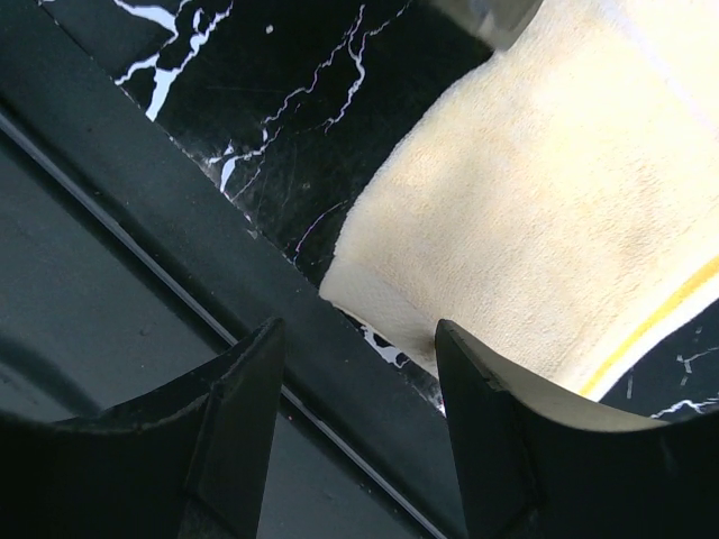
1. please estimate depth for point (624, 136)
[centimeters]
16.0 centimeters, roughly.
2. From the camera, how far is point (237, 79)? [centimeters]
Roughly 15.5 centimeters.
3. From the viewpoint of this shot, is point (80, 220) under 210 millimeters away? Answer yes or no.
Yes
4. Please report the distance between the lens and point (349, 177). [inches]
Depth: 6.4 inches.
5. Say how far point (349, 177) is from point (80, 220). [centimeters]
My estimate is 9.8 centimeters.
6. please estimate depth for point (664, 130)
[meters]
It's 0.160 meters away.
